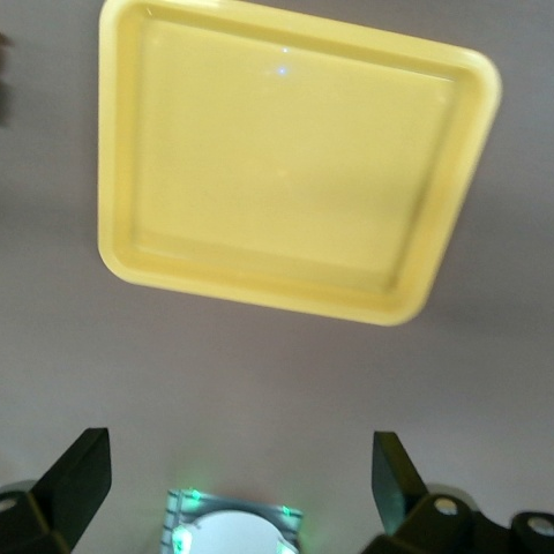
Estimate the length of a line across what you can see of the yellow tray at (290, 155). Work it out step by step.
True size: about 32.9 cm
Opposite edges: (99, 127), (466, 190)
Apparent size = sqrt((466 - 99)^2 + (190 - 127)^2) = 372 px
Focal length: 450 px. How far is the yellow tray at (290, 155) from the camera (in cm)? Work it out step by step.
Distance from the camera = focal length * true size / apparent size = 450 * 32.9 / 372 = 39.8 cm
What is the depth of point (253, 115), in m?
0.406
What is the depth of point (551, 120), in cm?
40.1
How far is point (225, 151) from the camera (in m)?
0.421
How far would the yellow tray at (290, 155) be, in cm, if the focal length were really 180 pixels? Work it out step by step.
Distance from the camera = focal length * true size / apparent size = 180 * 32.9 / 372 = 15.9 cm
